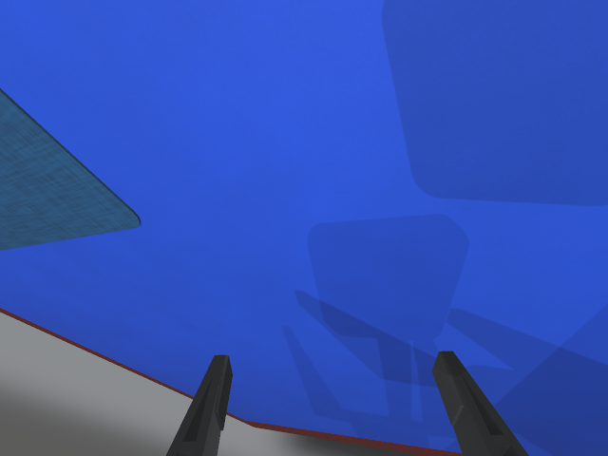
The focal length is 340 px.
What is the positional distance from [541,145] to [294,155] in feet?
0.19

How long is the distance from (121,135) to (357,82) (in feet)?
0.25

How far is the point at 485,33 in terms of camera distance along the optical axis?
0.06 meters

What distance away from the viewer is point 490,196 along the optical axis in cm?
8.8

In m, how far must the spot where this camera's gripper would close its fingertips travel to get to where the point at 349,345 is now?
0.09

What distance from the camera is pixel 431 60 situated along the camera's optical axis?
0.219 ft

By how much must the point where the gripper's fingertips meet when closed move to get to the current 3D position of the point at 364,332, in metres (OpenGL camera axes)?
(0.021, -0.010, -0.064)

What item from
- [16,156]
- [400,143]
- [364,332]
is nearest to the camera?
[400,143]

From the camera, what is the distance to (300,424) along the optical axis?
0.42m

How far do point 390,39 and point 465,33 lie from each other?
13 mm

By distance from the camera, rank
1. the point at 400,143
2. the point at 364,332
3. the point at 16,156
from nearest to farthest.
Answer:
the point at 400,143, the point at 16,156, the point at 364,332

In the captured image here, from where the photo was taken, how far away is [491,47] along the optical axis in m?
0.06

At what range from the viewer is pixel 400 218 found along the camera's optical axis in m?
0.10

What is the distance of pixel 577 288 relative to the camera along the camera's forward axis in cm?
10.7

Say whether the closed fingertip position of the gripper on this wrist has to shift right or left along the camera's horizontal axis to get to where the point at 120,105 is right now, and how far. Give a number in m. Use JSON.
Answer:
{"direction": "left", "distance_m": 0.061}

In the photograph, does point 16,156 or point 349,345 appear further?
point 349,345

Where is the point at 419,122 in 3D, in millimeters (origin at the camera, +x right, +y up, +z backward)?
(26, 24, -77)

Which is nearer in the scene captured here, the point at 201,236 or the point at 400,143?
the point at 400,143

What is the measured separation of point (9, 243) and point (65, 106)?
0.14m

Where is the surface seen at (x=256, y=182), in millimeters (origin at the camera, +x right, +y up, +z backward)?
(-15, 14, -106)

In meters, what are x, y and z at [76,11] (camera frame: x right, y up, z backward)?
(-0.052, 0.049, -0.077)

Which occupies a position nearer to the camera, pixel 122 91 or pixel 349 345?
pixel 122 91

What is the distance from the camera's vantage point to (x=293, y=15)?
6.7 centimetres

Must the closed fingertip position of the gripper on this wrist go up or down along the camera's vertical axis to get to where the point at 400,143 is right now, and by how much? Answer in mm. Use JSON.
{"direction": "up", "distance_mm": 63}

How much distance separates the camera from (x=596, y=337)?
4.92 inches

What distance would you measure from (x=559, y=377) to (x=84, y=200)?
8.80 inches

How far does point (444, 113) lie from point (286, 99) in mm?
36
